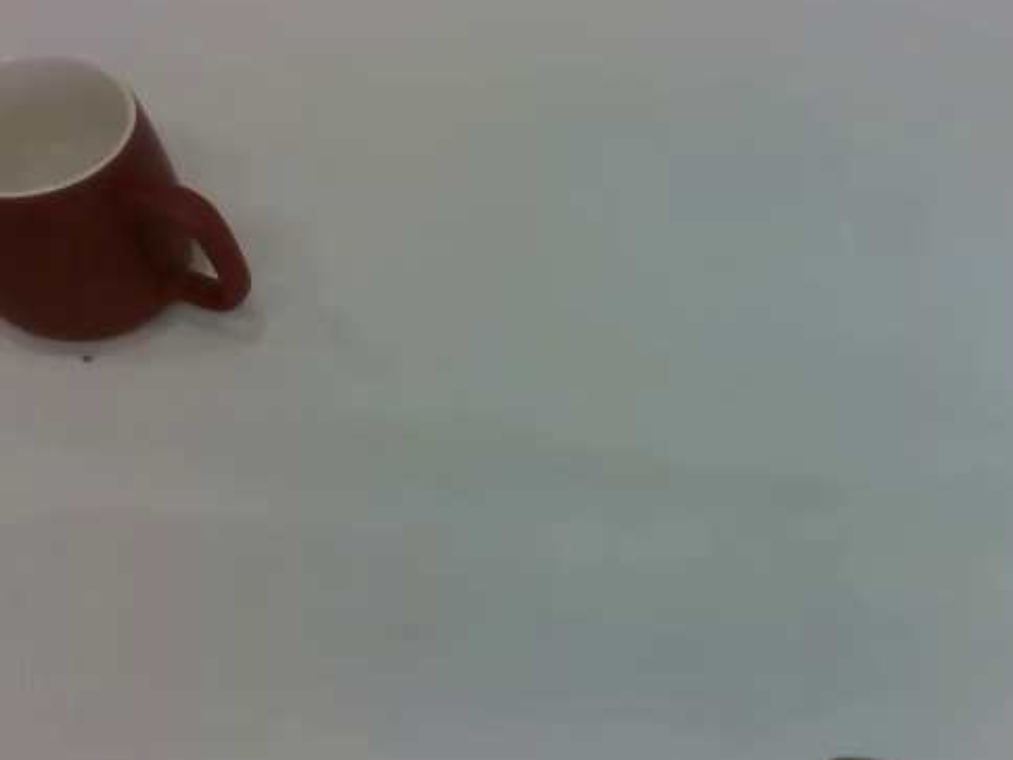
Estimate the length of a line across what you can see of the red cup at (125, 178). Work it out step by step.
Physical span ≈ 10.5 cm
Edges: (125, 84), (125, 333)
Span in the image = 333 - 84 = 249 px
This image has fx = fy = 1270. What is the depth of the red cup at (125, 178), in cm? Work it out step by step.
Distance = focal length · physical span / span in the image = 1270 · 10.5 / 249 = 53.6 cm
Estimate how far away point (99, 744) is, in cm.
46.9
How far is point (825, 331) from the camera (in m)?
0.59
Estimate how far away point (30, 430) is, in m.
0.53
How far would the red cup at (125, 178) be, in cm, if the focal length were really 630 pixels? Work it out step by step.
Distance = focal length · physical span / span in the image = 630 · 10.5 / 249 = 26.6 cm
